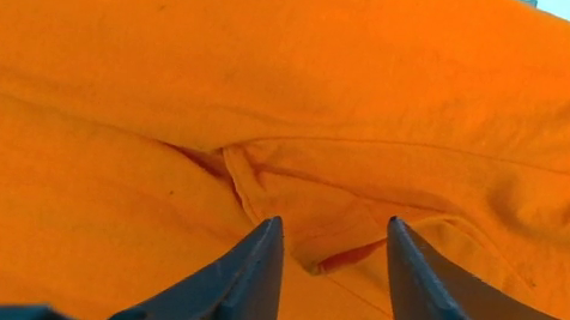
Operator: How far to the side of the end effector does the orange cloth at pixel (x=343, y=83) lie, in mm? Return JSON. Count right as positive.
Robot: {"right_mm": 3}
Operator: How far does the hand have to reach forward to get level with the orange cloth at pixel (x=343, y=83), in mm? Return JSON.
Robot: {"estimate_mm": 69}
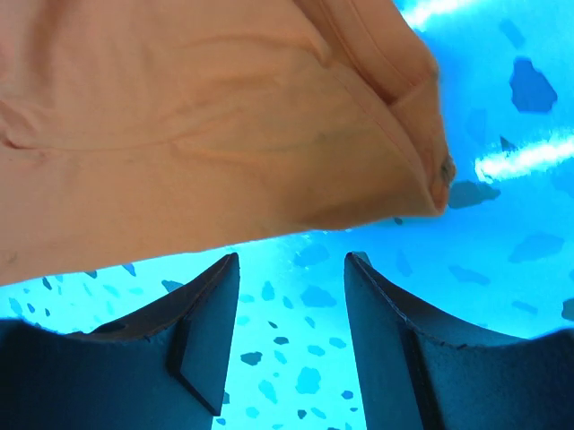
Operator: How far to the side of the end effector does the orange cloth at pixel (x=170, y=125) lie, in mm? Return JSON. Positive means right.
Robot: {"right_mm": -58}
Operator: How far does the hand have to reach forward to get level with the orange cloth at pixel (x=170, y=125), in mm? Return JSON.
Robot: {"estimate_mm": 62}
